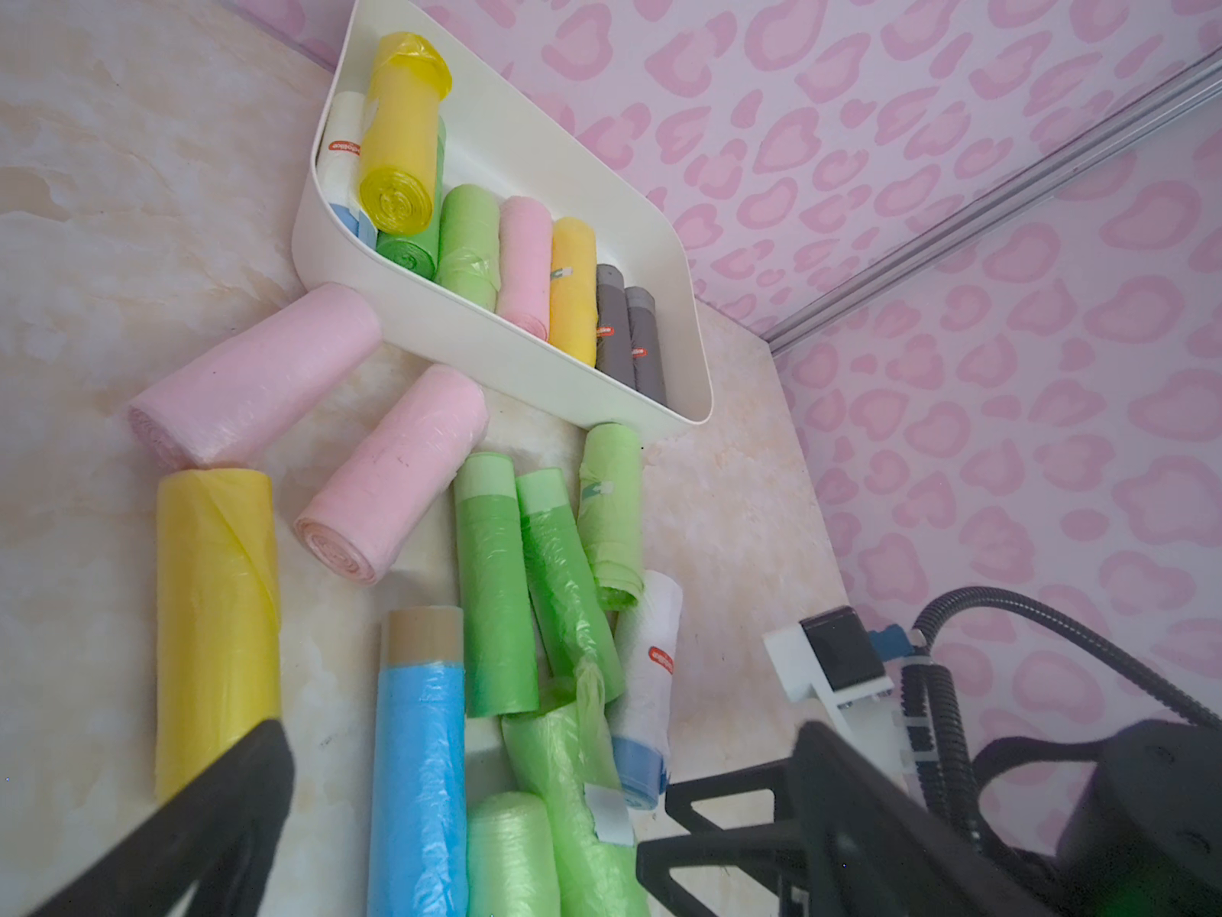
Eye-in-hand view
Prompt: Picture-wise, is the pink roll at <217, 409> up or down from the shallow cream-white plastic storage box at <507, 150>?
Response: down

Prompt: Direction check: does moving the pink roll at <217, 409> to the grey roll at <614, 335> mean going left or right in the image?
Response: right

Prompt: If the grey roll at <614, 335> is the reference, is the yellow roll at <217, 533> farther from the camera or closer?
Response: closer

Prompt: Judging by the image, which way, down or up, should the yellow roll at <217, 533> go to reach the grey roll at <614, 335>?
Response: up

Prompt: Where the shallow cream-white plastic storage box at <507, 150> is the reference, is the yellow roll at <217, 533> right or left of it in the photo?
Response: left

Prompt: Is the shallow cream-white plastic storage box at <507, 150> a place that the yellow roll at <217, 533> reaches by moving closer to the camera or farther from the camera?
Response: farther

